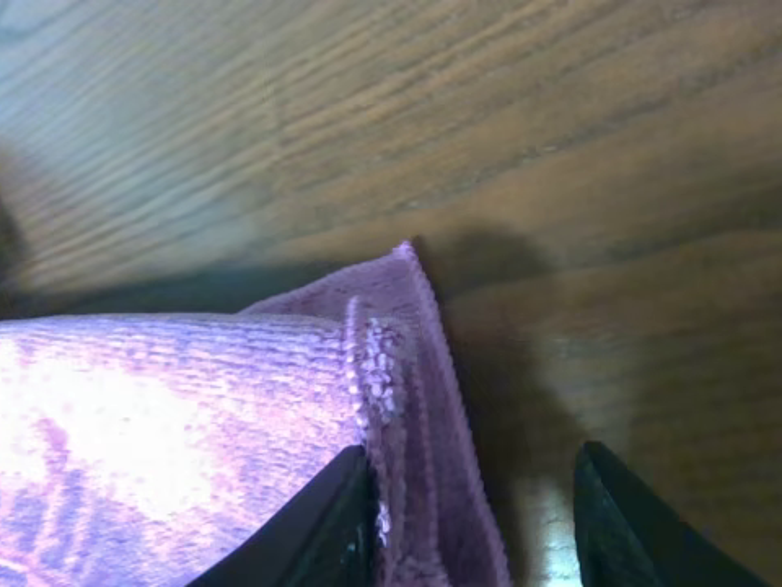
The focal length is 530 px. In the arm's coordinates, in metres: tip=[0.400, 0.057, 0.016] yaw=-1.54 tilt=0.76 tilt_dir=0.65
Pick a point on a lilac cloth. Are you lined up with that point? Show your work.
Lilac cloth: pixel (147, 426)
Spot straight below the gripper: (521, 466)
Offset right in the picture: about -0.102 m
Offset up in the picture: about 0.005 m
Picture right, in the arm's axes = (cos(yaw), sin(yaw)) = (cos(-1.54), sin(-1.54)) = (0.031, -1.000)
Picture up, in the arm's axes = (-sin(yaw), cos(yaw)) = (1.000, 0.031)
Move = offset right * picture right + offset up * picture up = -0.102 * (0.031, -1.000) + 0.005 * (1.000, 0.031) = (0.002, 0.102) m
Goal = tip + move = (0.400, 0.057) + (0.002, 0.102) = (0.402, 0.159) m
Distance to move = sqrt(0.002^2 + 0.102^2) = 0.102 m
Lined up (within 0.02 m)? 0.102 >= 0.02, so no
